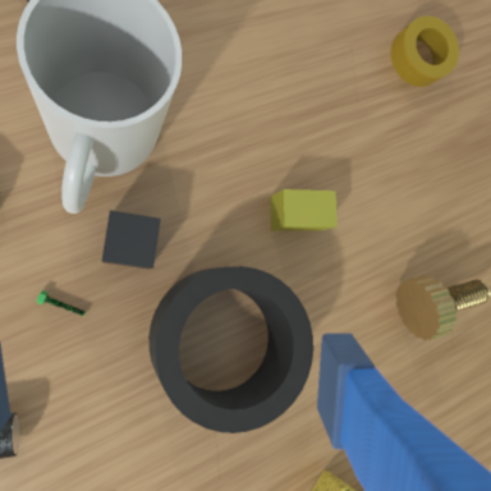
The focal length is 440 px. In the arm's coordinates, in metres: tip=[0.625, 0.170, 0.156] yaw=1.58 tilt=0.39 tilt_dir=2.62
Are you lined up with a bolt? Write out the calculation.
Bolt: at (59, 303)
Spot straight below the gripper: (129, 314)
Gap right in the picture: about -0.046 m
Gap up in the picture: about 0.009 m
Picture right, in the arm's axes = (cos(yaw), sin(yaw)) = (cos(1.58), sin(1.58)) = (-0.009, 1.000)
Picture up, in the arm's axes = (-sin(yaw), cos(yaw)) = (-1.000, -0.009)
Move = gap right * picture right + gap up * picture up = -0.046 * (-0.009, 1.000) + 0.009 * (-1.000, -0.009) = (-0.009, -0.046) m
New position = tip + move = (0.625, 0.170) + (-0.009, -0.046) = (0.616, 0.124) m
Distance to move = sqrt((-0.009)^2 + (-0.046)^2) = 0.047 m
Lined up (within 0.02 m)? 0.047 >= 0.02, so no
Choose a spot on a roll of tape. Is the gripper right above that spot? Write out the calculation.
Roll of tape: at (274, 368)
Spot straight below the gripper: (129, 314)
Gap right in the picture: about 0.099 m
Gap up in the picture: about -0.039 m
Picture right, in the arm's axes = (cos(yaw), sin(yaw)) = (cos(1.58), sin(1.58)) = (-0.009, 1.000)
Picture up, in the arm's axes = (-sin(yaw), cos(yaw)) = (-1.000, -0.009)
Move = gap right * picture right + gap up * picture up = 0.099 * (-0.009, 1.000) + (-0.039) * (-1.000, -0.009) = (0.038, 0.099) m
New position = tip + move = (0.625, 0.170) + (0.038, 0.099) = (0.663, 0.269) m
Distance to move = sqrt(0.038^2 + 0.099^2) = 0.106 m
Lined up (within 0.02 m)? 0.106 >= 0.02, so no
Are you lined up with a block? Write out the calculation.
Block: at (131, 239)
Spot straight below the gripper: (129, 314)
Gap right in the picture: about -0.001 m
Gap up in the picture: about 0.050 m
Picture right, in the arm's axes = (cos(yaw), sin(yaw)) = (cos(1.58), sin(1.58)) = (-0.009, 1.000)
Picture up, in the arm's axes = (-sin(yaw), cos(yaw)) = (-1.000, -0.009)
Move = gap right * picture right + gap up * picture up = -0.001 * (-0.009, 1.000) + 0.050 * (-1.000, -0.009) = (-0.050, -0.001) m
New position = tip + move = (0.625, 0.170) + (-0.050, -0.001) = (0.575, 0.169) m
Distance to move = sqrt((-0.050)^2 + (-0.001)^2) = 0.050 m
Lined up (within 0.02 m)? 0.050 >= 0.02, so no
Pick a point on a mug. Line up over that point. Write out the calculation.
Mug: at (99, 82)
Spot straight below the gripper: (129, 314)
Gap right in the picture: about -0.021 m
Gap up in the picture: about 0.165 m
Picture right, in the arm's axes = (cos(yaw), sin(yaw)) = (cos(1.58), sin(1.58)) = (-0.009, 1.000)
Picture up, in the arm's axes = (-sin(yaw), cos(yaw)) = (-1.000, -0.009)
Move = gap right * picture right + gap up * picture up = -0.021 * (-0.009, 1.000) + 0.165 * (-1.000, -0.009) = (-0.165, -0.022) m
New position = tip + move = (0.625, 0.170) + (-0.165, -0.022) = (0.460, 0.148) m
Distance to move = sqrt((-0.165)^2 + (-0.022)^2) = 0.166 m
Lined up before moving (within 0.02 m)? 0.166 >= 0.02, so no
